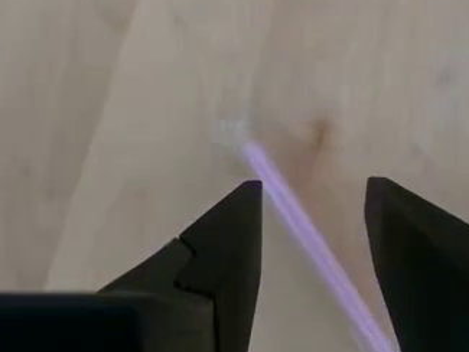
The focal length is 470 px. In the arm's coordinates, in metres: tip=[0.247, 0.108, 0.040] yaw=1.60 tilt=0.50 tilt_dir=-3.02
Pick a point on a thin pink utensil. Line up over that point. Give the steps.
Thin pink utensil: pixel (302, 230)
Going straight down, the gripper lands at: (306, 194)
Offset right in the picture ~ -0.001 m
Offset up in the picture ~ -0.012 m
Picture right, in the arm's axes = (cos(yaw), sin(yaw)) = (cos(1.60), sin(1.60)) = (-0.029, 1.000)
Picture up, in the arm's axes = (-sin(yaw), cos(yaw)) = (-1.000, -0.029)
Move = offset right * picture right + offset up * picture up = -0.001 * (-0.029, 1.000) + (-0.012) * (-1.000, -0.029) = (0.012, -0.001) m
Goal = tip + move = (0.247, 0.108) + (0.012, -0.001) = (0.259, 0.107) m
Length of the move = sqrt(0.012**2 + (-0.001)**2) = 0.012 m
Lined up to begin with (within 0.02 m)? 0.012 < 0.02, so yes
